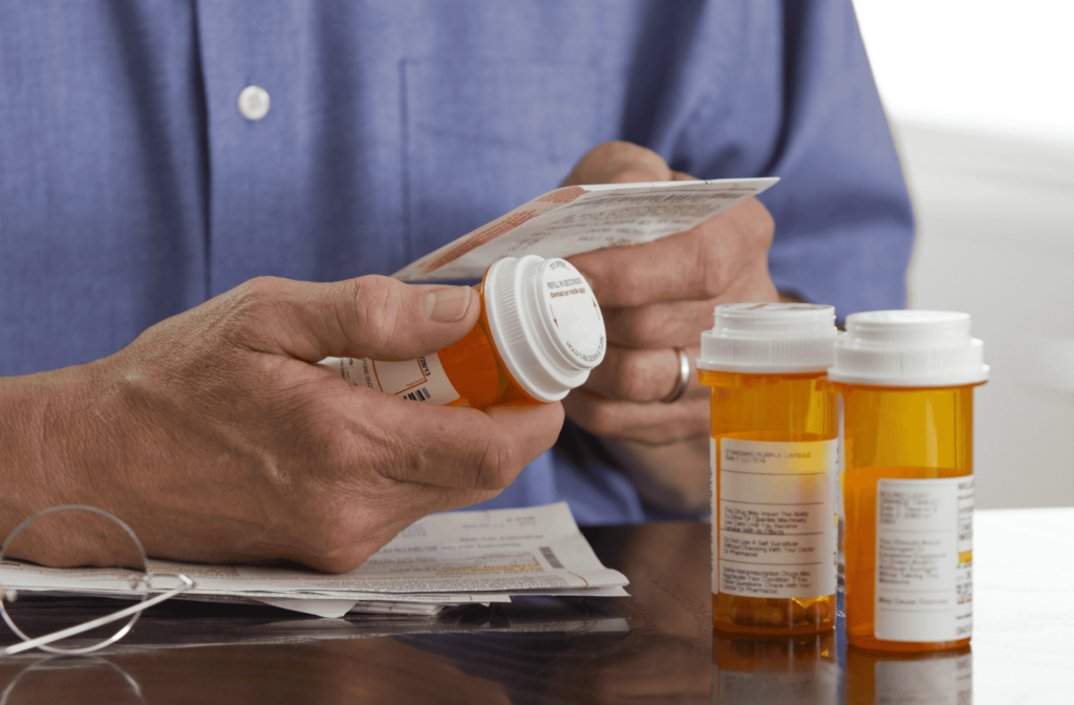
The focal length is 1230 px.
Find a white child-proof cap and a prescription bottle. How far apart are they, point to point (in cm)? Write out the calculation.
White child-proof cap: pixel (908, 350), depth ≈ 33.4 cm
Prescription bottle: pixel (908, 475), depth ≈ 34.5 cm
Difference across the image ≈ 3.5 cm
Depth difference = 34.5 − 33.4 = 1.1 cm
Distance = √(difference across the image² + depth difference²) = √(3.5² + 1.1²) = 3.7 cm
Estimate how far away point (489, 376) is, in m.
0.39
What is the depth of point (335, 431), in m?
0.40
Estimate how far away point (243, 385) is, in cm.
40.0
